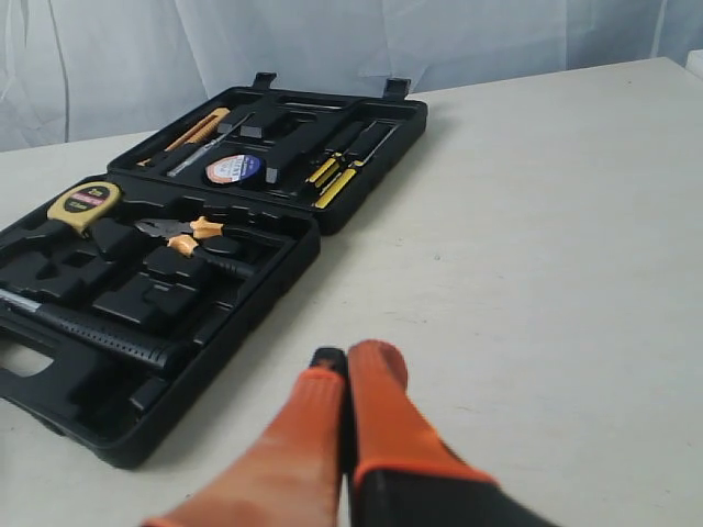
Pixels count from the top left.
### What depth does the camera see the black tool case located at (276, 275) at? Give it in millimeters. Answer in a sentence.
The distance between the lens and the black tool case located at (276, 275) is 383 millimeters.

### Please report the distance between the lens and the spot at pixel (258, 323). Give it in millimeters. Answer in a sentence.
The range from the camera to the spot at pixel (258, 323) is 373 millimeters.

### What distance separates the spot at pixel (561, 232) from the black tool case located at (276, 275)? Give it in millimeters. Answer in a sentence.
The black tool case located at (276, 275) lies at a distance from the spot at pixel (561, 232) of about 215 millimeters.

### Measured from the camera, is the spot at pixel (119, 30) farther than the spot at pixel (425, 306)?
Yes.

### Distance of the spot at pixel (299, 488) from the lens? Give it in millimeters. Answer in a sentence.
Seen from the camera, the spot at pixel (299, 488) lies at a depth of 67 millimeters.

### What's the distance from my viewpoint to the spot at pixel (651, 268)? Give it in millimeters. Answer in a sentence.
The spot at pixel (651, 268) is at a depth of 365 millimeters.

### Work out how far the spot at pixel (291, 311) is from the camera's viewpoint. Give it in millimeters. Answer in a sentence.
The camera's distance to the spot at pixel (291, 311) comes out to 383 millimeters.

### What distance is the spot at pixel (561, 232) from the camera at? Give it in millimeters. Answer in a sentence.
Looking through the camera, the spot at pixel (561, 232) is about 409 millimeters away.

